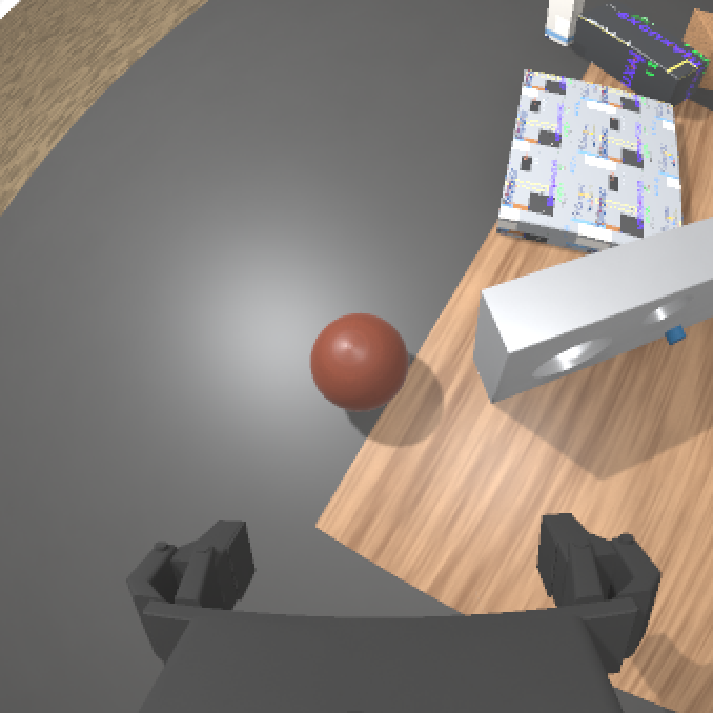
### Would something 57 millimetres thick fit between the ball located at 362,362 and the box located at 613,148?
Yes

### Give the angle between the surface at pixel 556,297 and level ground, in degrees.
0

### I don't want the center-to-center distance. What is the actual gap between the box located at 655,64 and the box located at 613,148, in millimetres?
9

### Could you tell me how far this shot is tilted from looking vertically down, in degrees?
21

